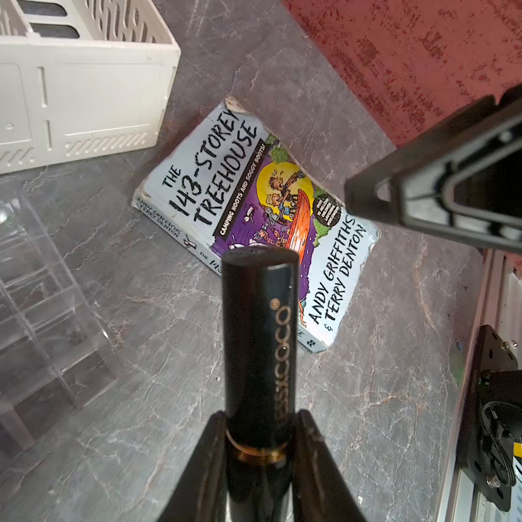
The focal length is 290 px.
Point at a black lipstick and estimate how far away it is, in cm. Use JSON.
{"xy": [259, 269], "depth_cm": 6.3}
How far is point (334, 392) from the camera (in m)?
0.26
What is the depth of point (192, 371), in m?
0.21
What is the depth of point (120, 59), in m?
0.17
